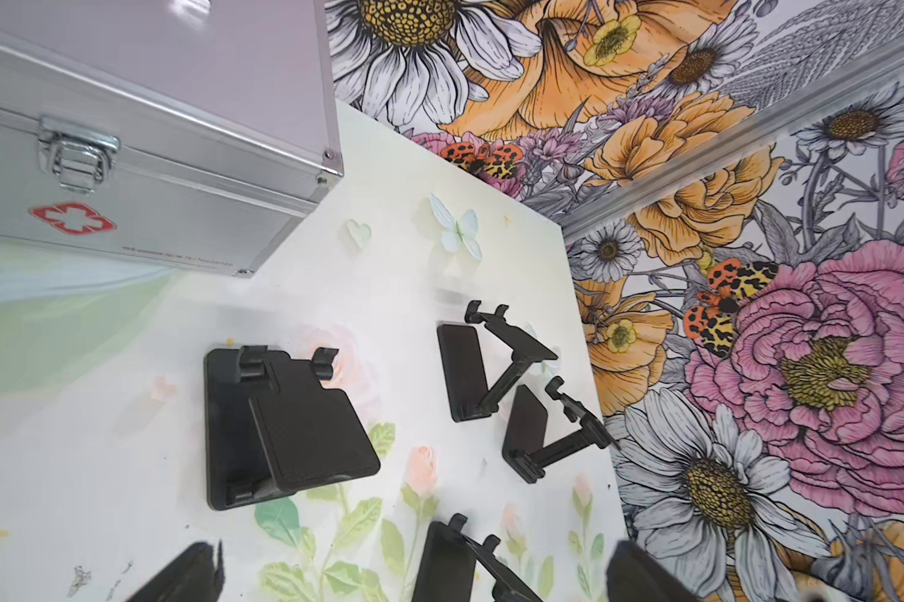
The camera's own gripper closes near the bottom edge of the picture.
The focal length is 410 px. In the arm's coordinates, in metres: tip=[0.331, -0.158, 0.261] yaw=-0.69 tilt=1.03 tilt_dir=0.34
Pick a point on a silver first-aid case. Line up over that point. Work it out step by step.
Silver first-aid case: pixel (88, 143)
Where the gripper would land: (172, 520)
Offset right in the image ≈ -0.089 m
Offset up in the image ≈ 0.165 m
Image right, in the arm's axes = (cos(yaw), sin(yaw)) = (cos(-0.69), sin(-0.69)) = (0.771, -0.637)
Image up, in the arm's axes = (-sin(yaw), cos(yaw)) = (0.637, 0.771)
Move = offset right * image right + offset up * image up = -0.089 * (0.771, -0.637) + 0.165 * (0.637, 0.771) = (0.036, 0.184) m
New position = tip + move = (0.331, -0.158) + (0.036, 0.184) = (0.367, 0.026) m
Length of the move = sqrt(0.036^2 + 0.184^2) = 0.187 m
Already lined up (within 0.02 m)? 0.187 >= 0.02, so no
